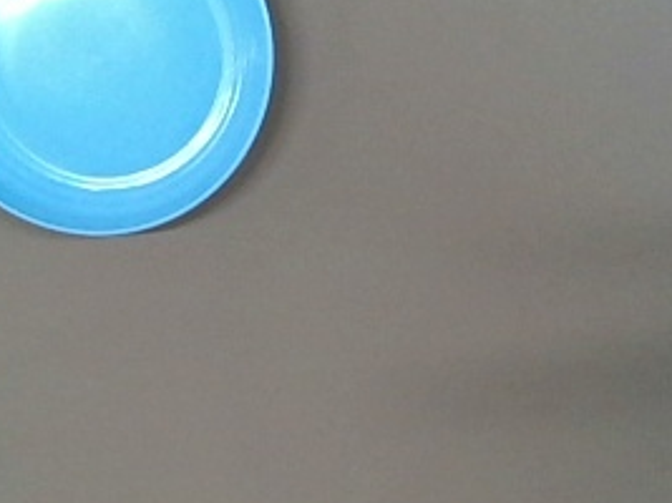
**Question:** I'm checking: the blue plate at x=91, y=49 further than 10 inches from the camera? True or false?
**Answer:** True

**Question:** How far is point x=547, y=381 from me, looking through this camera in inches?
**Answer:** 23.7

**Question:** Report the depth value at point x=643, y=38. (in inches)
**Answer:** 22.1

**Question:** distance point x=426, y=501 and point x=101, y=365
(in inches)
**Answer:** 8.7

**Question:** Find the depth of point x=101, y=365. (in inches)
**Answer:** 23.2

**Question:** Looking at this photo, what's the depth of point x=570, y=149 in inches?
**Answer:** 22.6

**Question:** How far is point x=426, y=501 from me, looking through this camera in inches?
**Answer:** 24.3

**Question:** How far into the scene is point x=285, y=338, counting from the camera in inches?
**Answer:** 23.3

